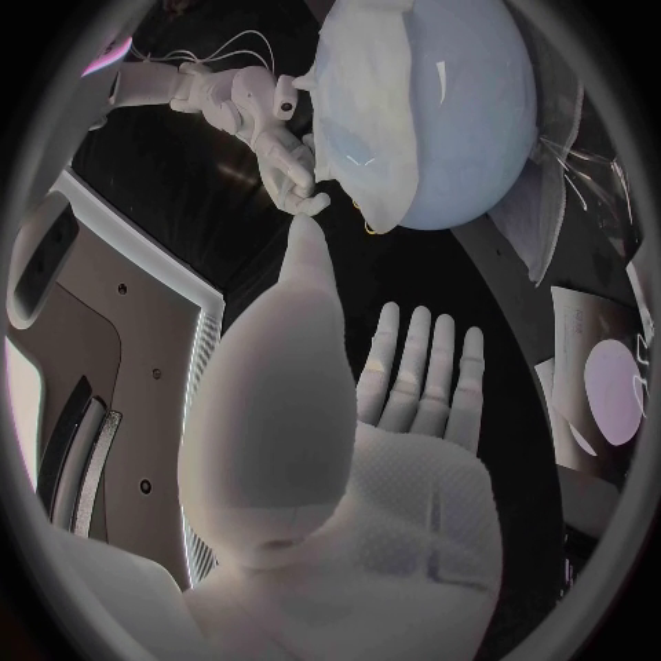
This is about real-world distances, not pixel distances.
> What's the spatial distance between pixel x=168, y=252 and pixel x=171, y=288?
Just about 9.3 inches.
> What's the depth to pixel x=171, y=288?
I'd say 40.3 inches.
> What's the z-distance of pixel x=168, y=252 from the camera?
Around 40.4 inches.
